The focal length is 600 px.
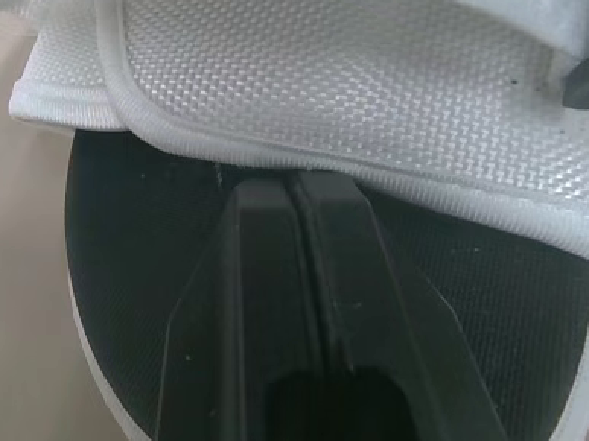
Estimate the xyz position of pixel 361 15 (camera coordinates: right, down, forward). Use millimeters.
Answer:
(11, -32, 93)

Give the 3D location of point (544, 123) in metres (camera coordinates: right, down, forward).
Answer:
(0.037, -0.014, 0.091)

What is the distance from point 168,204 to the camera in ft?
0.331

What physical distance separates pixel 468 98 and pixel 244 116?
0.110 ft

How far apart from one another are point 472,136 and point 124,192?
0.059 metres

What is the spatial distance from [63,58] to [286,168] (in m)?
0.056

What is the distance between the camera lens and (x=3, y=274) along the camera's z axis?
12.8cm

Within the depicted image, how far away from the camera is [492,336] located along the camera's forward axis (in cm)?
8.9

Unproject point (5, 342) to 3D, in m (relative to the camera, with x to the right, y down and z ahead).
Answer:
(-0.059, 0.025, 0.118)

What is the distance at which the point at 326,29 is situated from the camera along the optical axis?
0.094m

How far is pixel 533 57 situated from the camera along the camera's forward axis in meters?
0.091

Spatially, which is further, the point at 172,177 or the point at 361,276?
the point at 172,177

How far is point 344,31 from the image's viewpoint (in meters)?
0.093

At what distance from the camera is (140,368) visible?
0.093 metres

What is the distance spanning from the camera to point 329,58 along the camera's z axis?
9.3cm

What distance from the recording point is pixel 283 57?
0.310 ft

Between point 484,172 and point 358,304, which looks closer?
point 358,304

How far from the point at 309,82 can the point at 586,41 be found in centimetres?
3.8

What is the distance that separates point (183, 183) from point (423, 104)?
4.1 centimetres

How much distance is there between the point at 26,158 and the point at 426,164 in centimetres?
10.4

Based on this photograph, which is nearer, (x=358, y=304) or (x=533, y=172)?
(x=358, y=304)
